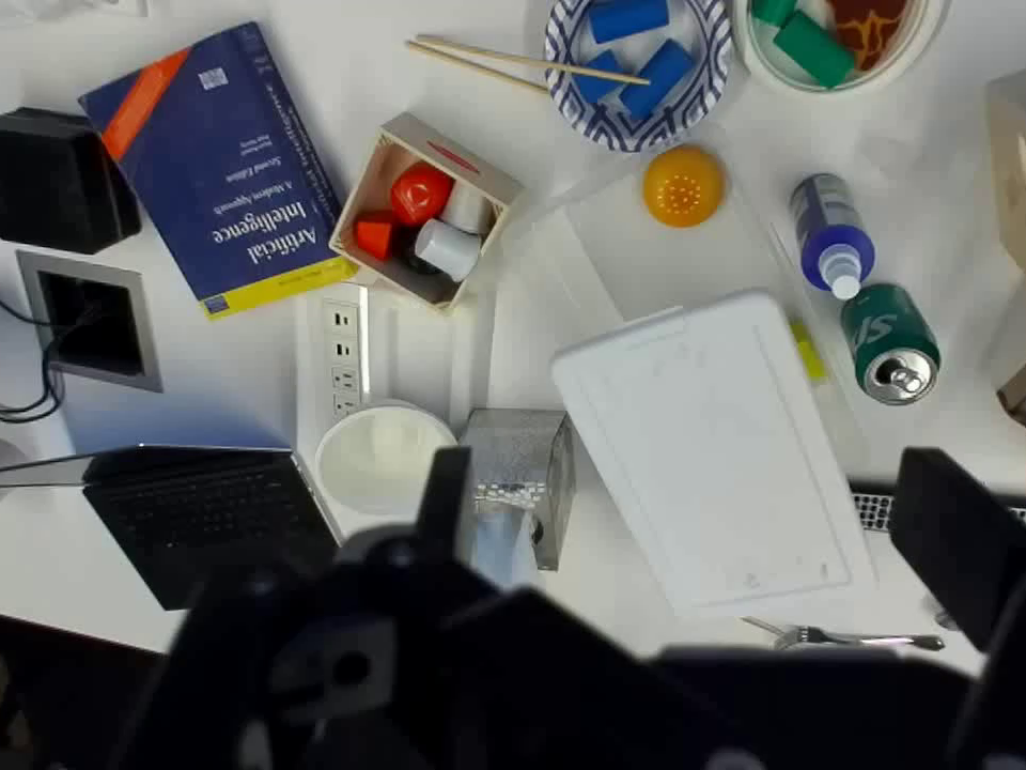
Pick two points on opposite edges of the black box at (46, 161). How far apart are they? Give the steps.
Actual size ≈ 14.9 cm
Edge pixels: (29, 108), (77, 251)
Size in pixels = √((77 - 29)² + (251 - 108)²) = 151 px
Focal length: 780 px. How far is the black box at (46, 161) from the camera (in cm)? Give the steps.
Distance = focal length × actual size / size in pixels = 780 × 14.9 / 151 = 77.0 cm
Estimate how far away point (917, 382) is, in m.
0.635
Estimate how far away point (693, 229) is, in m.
0.751
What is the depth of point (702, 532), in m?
0.763
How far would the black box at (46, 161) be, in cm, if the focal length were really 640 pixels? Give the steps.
Distance = focal length × actual size / size in pixels = 640 × 14.9 / 151 = 63.2 cm
